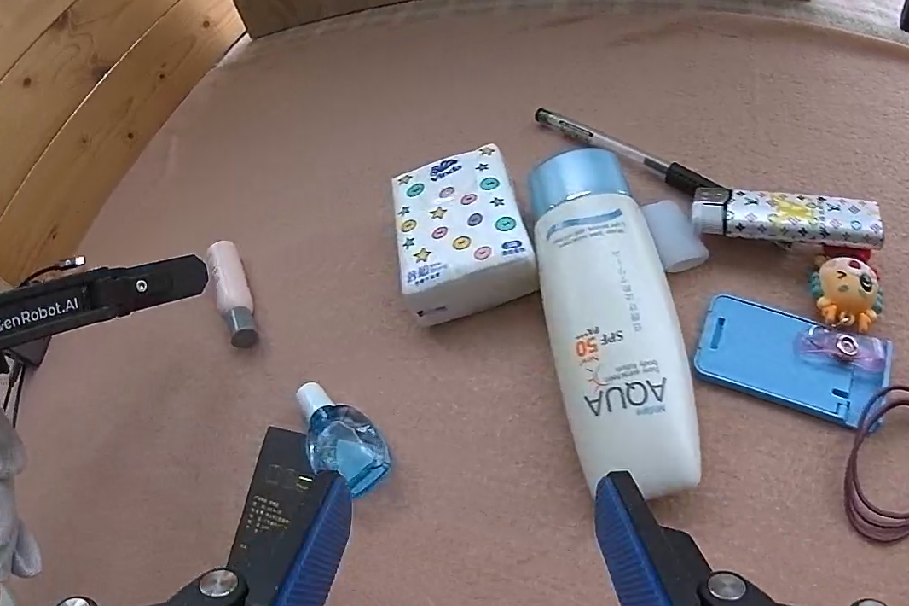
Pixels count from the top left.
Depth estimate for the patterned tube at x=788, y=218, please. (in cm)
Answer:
Around 17.2 cm.
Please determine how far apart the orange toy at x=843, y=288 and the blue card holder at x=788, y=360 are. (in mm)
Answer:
It comes to 35 mm.
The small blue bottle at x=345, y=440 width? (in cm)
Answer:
I'd estimate 3.0 cm.
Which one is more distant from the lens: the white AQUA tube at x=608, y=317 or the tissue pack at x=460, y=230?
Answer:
The tissue pack is more distant.
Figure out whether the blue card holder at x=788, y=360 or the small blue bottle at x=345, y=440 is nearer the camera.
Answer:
It looks like the blue card holder is nearer.
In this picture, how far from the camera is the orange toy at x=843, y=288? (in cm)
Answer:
Roughly 15.7 cm from the viewpoint.
